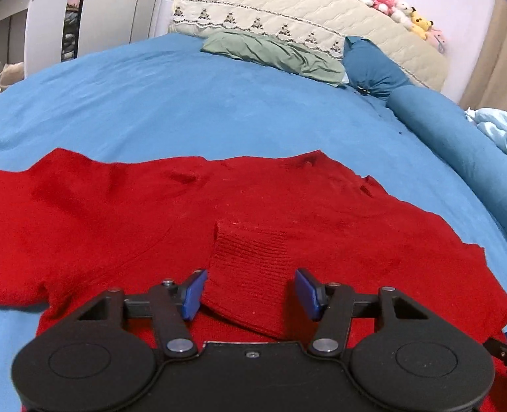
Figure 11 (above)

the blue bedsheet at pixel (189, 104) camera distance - 0.355 meters.
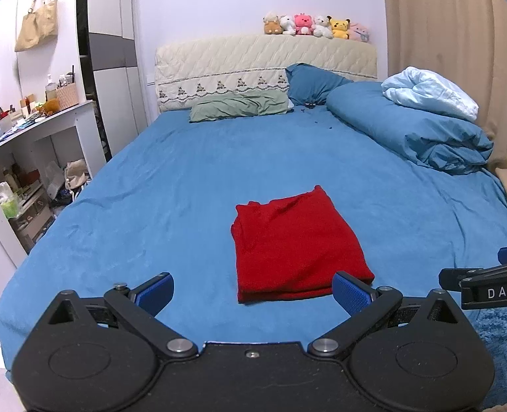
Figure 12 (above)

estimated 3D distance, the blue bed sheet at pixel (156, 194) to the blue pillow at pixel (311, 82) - 1.412 meters.
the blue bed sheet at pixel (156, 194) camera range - 0.658 meters.
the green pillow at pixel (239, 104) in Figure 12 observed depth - 1.419 meters.
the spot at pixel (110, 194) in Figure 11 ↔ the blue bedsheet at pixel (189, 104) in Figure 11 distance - 0.235 meters.
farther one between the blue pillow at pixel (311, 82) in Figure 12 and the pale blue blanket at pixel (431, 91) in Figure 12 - The blue pillow.
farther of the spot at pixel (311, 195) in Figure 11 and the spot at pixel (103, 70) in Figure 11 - The spot at pixel (103, 70) in Figure 11.
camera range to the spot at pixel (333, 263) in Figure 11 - 0.163 meters.
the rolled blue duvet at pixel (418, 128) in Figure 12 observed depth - 0.697 meters.
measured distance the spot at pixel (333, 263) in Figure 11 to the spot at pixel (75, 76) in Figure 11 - 0.552 meters.
